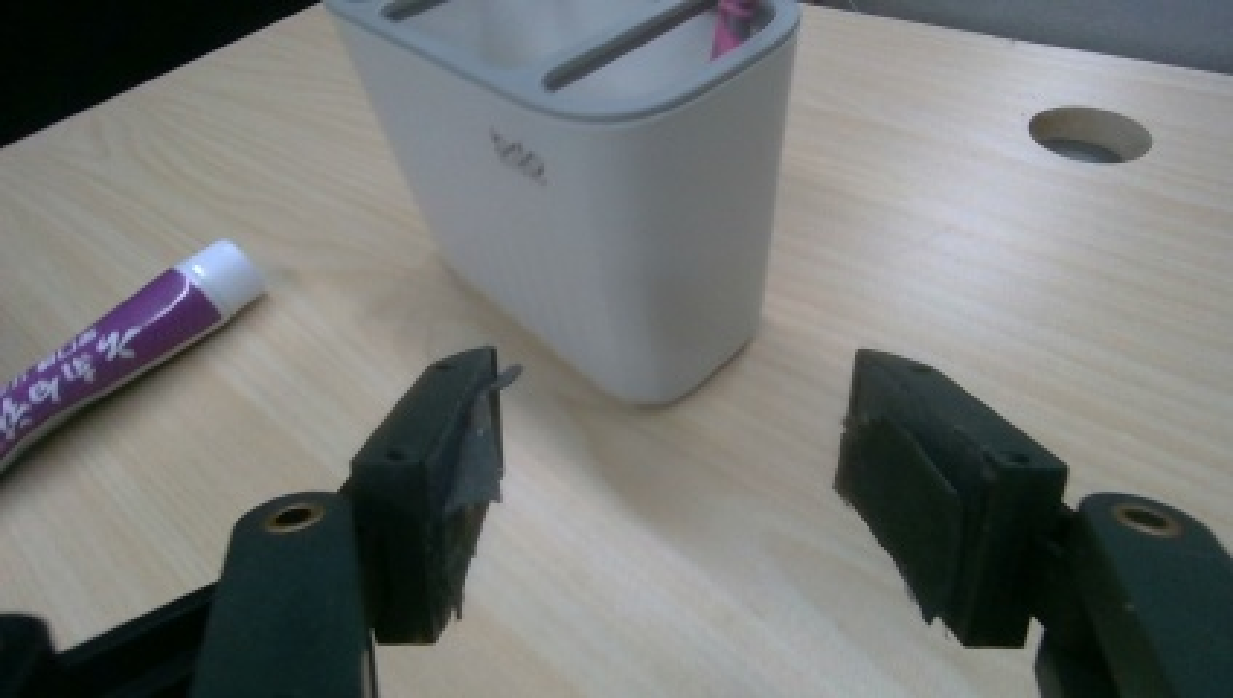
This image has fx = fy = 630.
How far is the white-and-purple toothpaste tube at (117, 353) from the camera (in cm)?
24.8
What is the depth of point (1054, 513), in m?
0.067
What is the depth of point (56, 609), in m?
0.199
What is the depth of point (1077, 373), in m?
0.208
